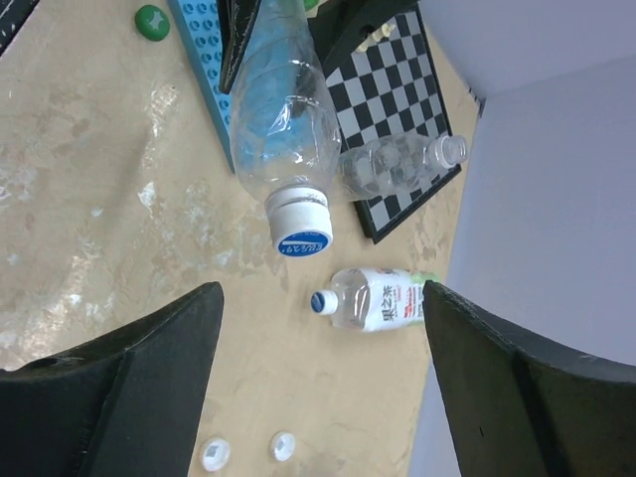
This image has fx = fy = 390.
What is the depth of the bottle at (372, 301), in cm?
49.9
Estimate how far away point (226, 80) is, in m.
0.244
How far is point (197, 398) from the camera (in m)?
0.120
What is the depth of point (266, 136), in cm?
19.2
